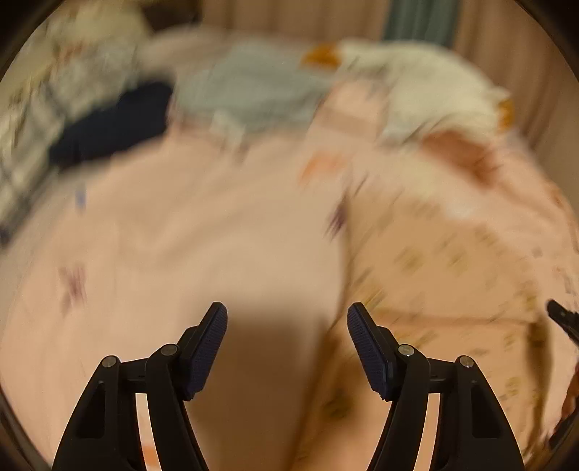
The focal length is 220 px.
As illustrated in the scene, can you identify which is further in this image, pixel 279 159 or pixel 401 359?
pixel 279 159

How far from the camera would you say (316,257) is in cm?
20.4

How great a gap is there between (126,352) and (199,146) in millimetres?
298

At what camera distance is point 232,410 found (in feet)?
0.420

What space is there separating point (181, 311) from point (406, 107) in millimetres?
482

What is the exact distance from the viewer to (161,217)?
21.8 centimetres

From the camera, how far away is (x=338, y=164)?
0.293 meters

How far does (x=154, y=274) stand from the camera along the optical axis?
18.3 cm

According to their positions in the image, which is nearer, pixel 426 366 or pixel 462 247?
pixel 426 366

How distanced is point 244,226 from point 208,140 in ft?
0.655

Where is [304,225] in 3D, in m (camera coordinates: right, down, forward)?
(0.014, -0.021, 0.225)

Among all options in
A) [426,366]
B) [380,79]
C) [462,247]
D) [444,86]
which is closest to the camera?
[426,366]

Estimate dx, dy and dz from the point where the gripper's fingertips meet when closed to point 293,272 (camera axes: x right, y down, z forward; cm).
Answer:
(0.3, -1.3, 6.5)

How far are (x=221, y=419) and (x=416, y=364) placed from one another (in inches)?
5.52

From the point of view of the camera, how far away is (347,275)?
0.195m

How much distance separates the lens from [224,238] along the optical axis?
0.682 feet

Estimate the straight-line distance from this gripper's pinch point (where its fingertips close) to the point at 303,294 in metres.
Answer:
0.056

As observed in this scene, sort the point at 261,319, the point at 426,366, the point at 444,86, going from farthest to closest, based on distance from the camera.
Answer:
the point at 444,86 → the point at 261,319 → the point at 426,366

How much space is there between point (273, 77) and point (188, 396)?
483 mm

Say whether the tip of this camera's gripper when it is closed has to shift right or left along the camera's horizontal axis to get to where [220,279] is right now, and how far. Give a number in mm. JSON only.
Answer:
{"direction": "left", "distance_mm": 60}

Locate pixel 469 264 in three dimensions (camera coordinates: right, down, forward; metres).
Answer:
(0.224, 0.022, 0.213)

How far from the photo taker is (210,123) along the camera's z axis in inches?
12.27

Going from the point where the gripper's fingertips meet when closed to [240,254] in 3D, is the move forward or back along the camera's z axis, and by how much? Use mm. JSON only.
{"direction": "forward", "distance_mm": 70}

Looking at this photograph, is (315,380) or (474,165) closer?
(315,380)

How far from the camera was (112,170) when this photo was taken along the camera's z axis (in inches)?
10.51

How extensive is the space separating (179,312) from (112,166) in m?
0.305

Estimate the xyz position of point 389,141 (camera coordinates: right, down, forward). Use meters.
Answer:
(0.188, -0.198, 0.358)
